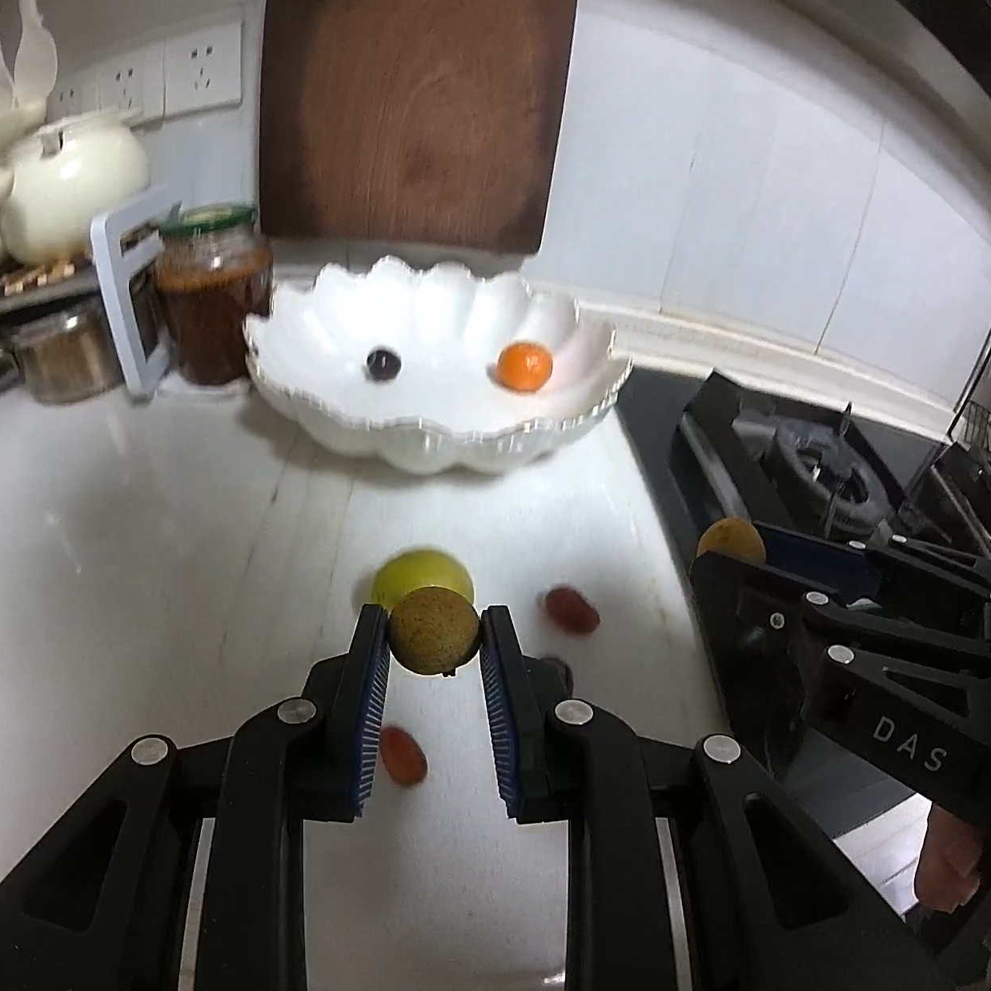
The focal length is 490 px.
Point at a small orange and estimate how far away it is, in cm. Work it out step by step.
Location: (523, 367)
Edges: (496, 360), (552, 374)
Size in pixels = √((552 − 496)² + (374 − 360)²) = 58 px
Physical size ≈ 4.6 cm
Distance from the camera = focal length × physical size ÷ size in pixels = 490 × 4.6 ÷ 58 = 38.9 cm
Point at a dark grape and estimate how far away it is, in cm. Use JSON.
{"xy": [383, 363], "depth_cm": 37.8}
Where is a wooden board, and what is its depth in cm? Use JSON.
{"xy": [415, 94], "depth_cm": 31.7}
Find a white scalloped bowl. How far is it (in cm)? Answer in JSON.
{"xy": [440, 446], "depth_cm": 26.3}
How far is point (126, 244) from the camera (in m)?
0.31
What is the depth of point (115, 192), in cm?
29.6
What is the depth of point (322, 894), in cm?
14.5
